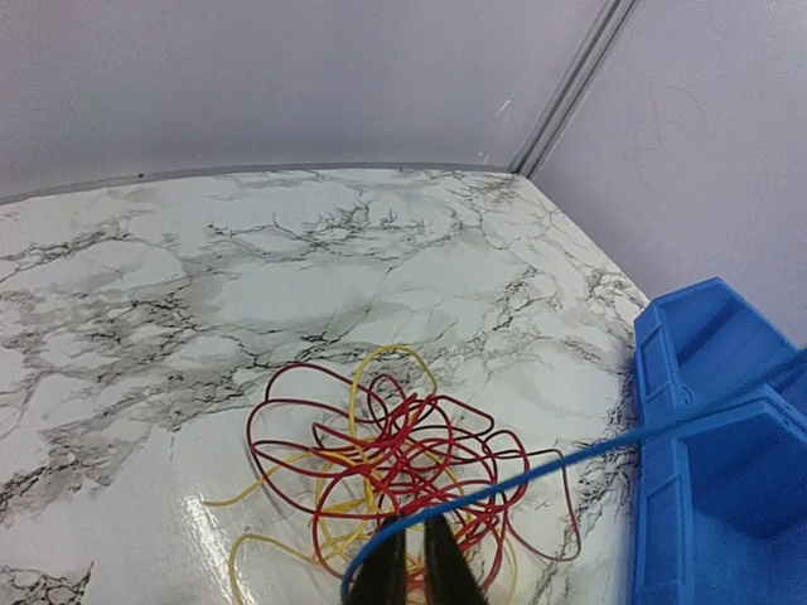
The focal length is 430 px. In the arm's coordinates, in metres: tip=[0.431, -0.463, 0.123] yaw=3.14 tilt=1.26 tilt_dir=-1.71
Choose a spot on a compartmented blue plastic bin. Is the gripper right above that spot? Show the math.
Compartmented blue plastic bin: at (721, 523)
Where the gripper would land: (326, 588)
Error right in the picture ~ 0.322 m
Error up in the picture ~ 0.033 m
Picture right, in the arm's axes = (cos(yaw), sin(yaw)) = (cos(3.14), sin(3.14)) = (-1.000, 0.002)
Picture up, in the arm's axes = (-sin(yaw), cos(yaw)) = (-0.002, -1.000)
Move = error right * picture right + error up * picture up = 0.322 * (-1.000, 0.002) + 0.033 * (-0.002, -1.000) = (-0.322, -0.032) m
Target = tip + move = (0.431, -0.463) + (-0.322, -0.032) = (0.109, -0.495) m
Distance to move = sqrt((-0.322)**2 + (-0.032)**2) = 0.324 m
Lined up (within 0.02 m)? 0.324 >= 0.02, so no
